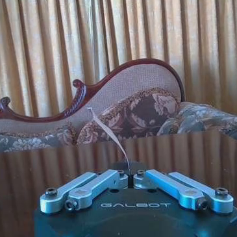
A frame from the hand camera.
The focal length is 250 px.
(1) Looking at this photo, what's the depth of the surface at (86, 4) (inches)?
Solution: Around 91.2 in.
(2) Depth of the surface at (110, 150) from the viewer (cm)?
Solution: It's about 68.9 cm away.
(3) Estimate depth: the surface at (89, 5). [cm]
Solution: About 232.2 cm from the camera.
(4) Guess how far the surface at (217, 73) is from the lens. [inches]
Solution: It's about 99.8 in away.
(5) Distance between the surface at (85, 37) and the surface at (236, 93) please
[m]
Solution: ~1.631 m
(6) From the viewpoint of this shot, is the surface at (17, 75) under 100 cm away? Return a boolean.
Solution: false
